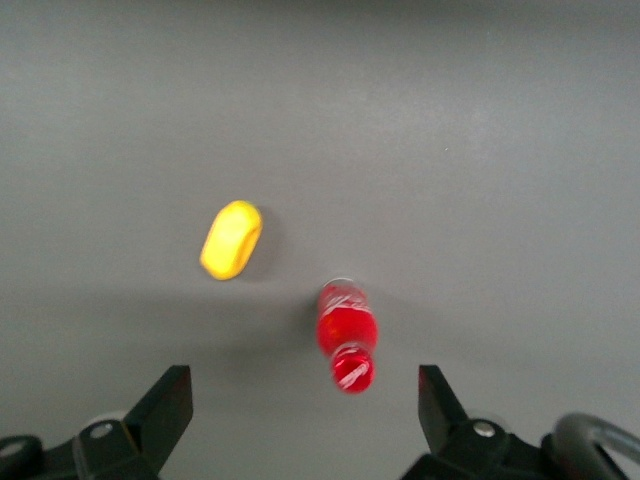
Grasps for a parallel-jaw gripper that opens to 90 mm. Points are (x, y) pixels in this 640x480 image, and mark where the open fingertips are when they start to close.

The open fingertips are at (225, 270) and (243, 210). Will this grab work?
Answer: No

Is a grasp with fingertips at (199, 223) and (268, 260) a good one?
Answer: Yes

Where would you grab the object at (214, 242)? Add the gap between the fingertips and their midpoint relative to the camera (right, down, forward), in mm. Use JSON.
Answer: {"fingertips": [[207, 227], [262, 252]], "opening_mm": 62, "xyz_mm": [-92, -1, 396]}

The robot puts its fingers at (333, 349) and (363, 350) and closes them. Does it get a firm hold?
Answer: No

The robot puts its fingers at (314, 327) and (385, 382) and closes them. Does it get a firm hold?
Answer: Yes

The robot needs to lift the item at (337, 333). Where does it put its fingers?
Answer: [[316, 349], [381, 350]]

